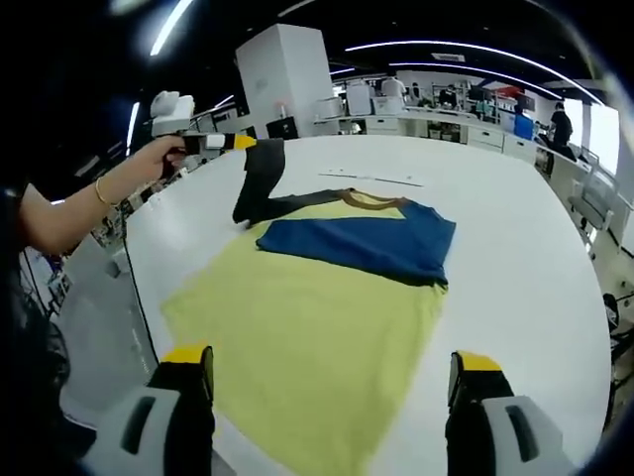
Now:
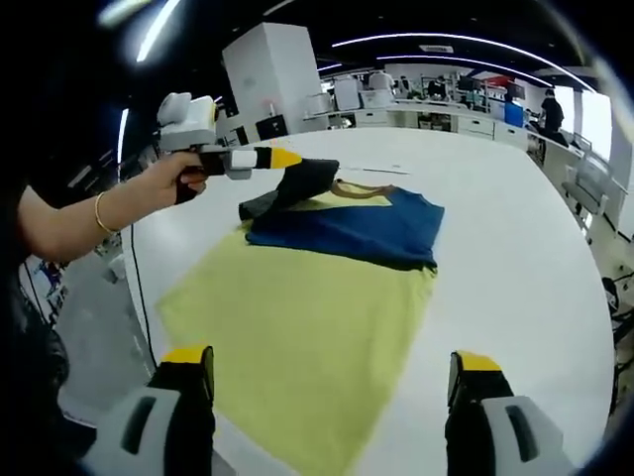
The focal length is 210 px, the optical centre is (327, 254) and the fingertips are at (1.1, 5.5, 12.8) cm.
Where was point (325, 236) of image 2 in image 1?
[337, 247]
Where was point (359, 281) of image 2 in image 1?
[370, 294]
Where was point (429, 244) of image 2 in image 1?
[441, 260]
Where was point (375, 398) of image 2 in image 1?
[384, 409]
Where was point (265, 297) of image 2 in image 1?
[275, 304]
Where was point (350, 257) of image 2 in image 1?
[362, 269]
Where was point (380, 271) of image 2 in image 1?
[392, 285]
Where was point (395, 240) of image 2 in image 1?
[408, 255]
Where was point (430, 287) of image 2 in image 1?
[440, 303]
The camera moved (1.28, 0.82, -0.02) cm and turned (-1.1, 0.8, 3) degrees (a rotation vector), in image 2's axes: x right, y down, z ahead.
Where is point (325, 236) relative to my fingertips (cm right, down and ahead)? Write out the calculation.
In image 1: (337, 247)
Lens distortion: small
With the camera's turn undone = (337, 247) rotated by (1.1, -0.8, -3) degrees = (334, 243)
Parallax in x = 334 - 325 = 9 px, too small to triangulate
Estimated depth ~ 30.4 cm
Right of the camera ~ -0.4 cm
Down from the camera ~ -2.5 cm
From the fingertips = (right, down, depth) - fingertips = (-0.4, -2.5, 30.4) - (1.1, 5.5, 12.8) = (-1.5, -8.0, 17.6) cm
Would closing now pinch that exact spot? no
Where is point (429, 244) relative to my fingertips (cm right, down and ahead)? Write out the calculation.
In image 1: (441, 260)
Lens distortion: too large to triangulate
Estimated depth ~ 24.5 cm
Right of the camera ~ 13.0 cm
Down from the camera ~ -1.2 cm
From the fingertips = (right, down, depth) - fingertips = (13.0, -1.2, 24.5) - (1.1, 5.5, 12.8) = (11.9, -6.7, 11.7) cm
Would closing now pinch that exact spot? no
